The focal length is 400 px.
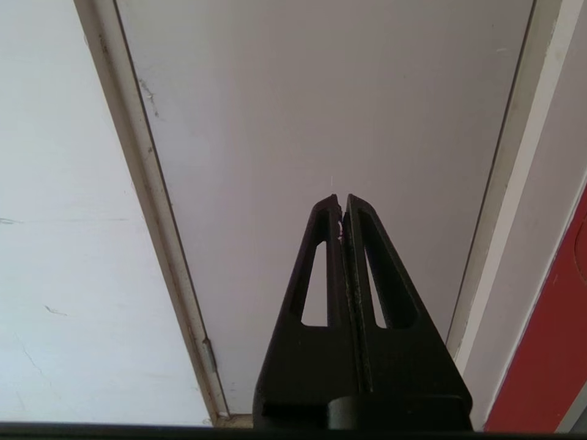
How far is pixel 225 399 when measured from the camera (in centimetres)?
98.1

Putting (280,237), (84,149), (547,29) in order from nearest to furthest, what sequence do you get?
1. (547,29)
2. (84,149)
3. (280,237)

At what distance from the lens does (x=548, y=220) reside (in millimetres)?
601

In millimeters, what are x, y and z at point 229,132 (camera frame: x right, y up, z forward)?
(-92, 127, 579)

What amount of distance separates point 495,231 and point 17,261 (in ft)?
2.695

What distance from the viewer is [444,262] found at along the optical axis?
0.708 meters

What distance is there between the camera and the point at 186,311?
0.794 meters

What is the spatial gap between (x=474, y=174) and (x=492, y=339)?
361 mm

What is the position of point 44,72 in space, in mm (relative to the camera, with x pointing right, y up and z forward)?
(-316, 187, 512)

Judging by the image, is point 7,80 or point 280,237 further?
point 280,237

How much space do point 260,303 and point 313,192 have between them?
27.3 centimetres

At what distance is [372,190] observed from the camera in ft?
2.057

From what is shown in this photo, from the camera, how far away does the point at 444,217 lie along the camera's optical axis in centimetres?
65.3

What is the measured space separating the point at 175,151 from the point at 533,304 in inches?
26.26

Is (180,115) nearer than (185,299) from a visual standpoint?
Yes

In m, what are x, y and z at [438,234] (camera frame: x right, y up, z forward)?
(0.249, -0.026, 0.673)

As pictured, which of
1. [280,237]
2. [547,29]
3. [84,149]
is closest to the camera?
[547,29]

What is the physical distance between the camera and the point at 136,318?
773 mm

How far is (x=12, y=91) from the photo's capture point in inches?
20.72

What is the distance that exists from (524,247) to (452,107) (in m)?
0.268

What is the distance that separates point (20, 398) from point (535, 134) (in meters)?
1.204

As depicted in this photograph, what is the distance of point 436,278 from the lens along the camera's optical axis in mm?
730

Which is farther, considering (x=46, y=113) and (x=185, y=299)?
(x=185, y=299)
